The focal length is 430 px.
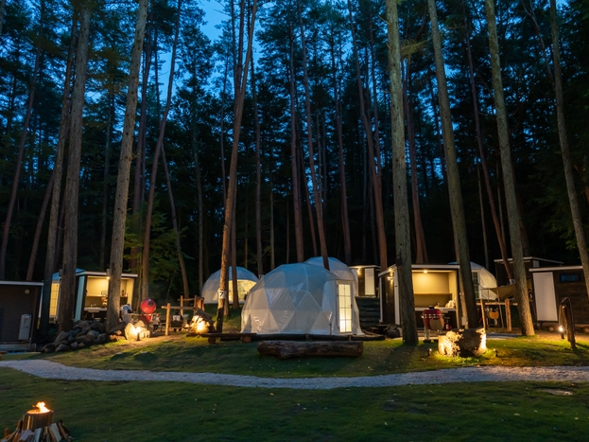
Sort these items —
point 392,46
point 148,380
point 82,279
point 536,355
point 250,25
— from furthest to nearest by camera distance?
point 82,279
point 250,25
point 392,46
point 536,355
point 148,380

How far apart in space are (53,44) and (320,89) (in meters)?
16.1

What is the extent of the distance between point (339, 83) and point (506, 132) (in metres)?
19.8

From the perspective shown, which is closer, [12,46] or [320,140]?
[12,46]

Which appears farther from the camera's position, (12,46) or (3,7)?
(12,46)

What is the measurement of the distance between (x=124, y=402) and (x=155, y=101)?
3043 cm

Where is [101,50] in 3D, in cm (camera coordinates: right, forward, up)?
(-697, 1574, 615)

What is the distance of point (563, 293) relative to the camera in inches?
702

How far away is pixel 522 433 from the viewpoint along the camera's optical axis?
15.7 feet

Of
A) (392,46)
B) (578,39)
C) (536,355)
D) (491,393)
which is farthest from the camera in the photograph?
(578,39)

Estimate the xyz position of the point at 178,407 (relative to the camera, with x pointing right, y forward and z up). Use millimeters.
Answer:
(-1698, 6349, -2723)

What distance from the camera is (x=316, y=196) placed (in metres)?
23.2

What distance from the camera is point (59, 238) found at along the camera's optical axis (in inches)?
941

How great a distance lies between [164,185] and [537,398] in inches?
1295

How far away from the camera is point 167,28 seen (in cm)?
2605

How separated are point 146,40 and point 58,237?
41.8 ft

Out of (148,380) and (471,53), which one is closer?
(148,380)

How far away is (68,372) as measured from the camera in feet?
33.8

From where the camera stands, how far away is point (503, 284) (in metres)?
23.6

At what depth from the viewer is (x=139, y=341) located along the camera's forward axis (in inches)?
625

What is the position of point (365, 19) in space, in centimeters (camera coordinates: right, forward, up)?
(441, 2681, 1251)

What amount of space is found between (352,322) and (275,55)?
19307 mm

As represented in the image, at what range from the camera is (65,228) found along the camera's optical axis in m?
16.2
